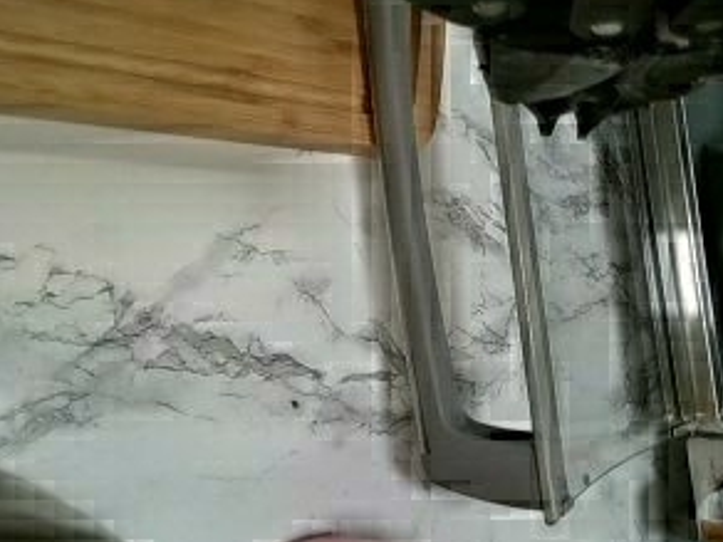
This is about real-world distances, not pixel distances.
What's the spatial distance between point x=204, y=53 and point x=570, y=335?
25.2 cm or so.
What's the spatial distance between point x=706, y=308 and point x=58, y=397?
33.2 cm or so.
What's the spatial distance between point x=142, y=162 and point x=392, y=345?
13.9 cm or so.
